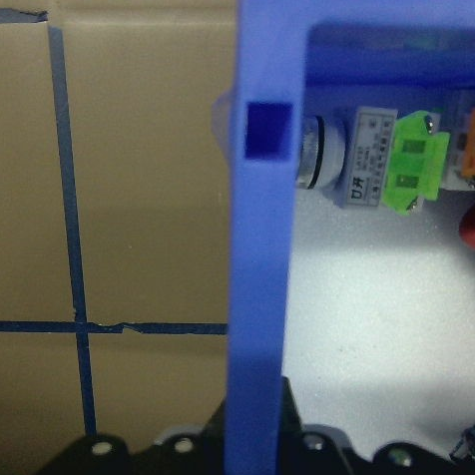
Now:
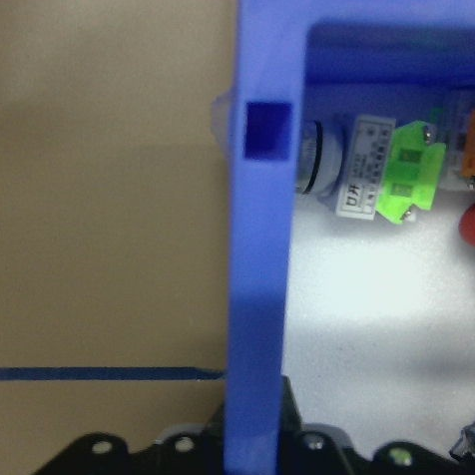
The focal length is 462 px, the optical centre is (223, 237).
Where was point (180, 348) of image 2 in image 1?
out of view
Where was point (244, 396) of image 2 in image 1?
moved
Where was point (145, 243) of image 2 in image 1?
out of view
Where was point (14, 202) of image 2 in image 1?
out of view
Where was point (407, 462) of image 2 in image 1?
on the gripper
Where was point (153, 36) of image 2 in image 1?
out of view
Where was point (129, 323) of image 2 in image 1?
out of view
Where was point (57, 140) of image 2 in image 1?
out of view
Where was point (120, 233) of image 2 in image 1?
out of view
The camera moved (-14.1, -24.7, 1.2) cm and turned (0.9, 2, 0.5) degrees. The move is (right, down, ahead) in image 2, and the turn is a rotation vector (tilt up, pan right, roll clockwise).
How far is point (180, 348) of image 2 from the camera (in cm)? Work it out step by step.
In image 1: out of view, so can't triangulate
Depth ≈ 30.6 cm
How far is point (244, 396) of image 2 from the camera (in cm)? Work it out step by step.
In image 1: it moved, so can't triangulate
Depth ≈ 9.7 cm
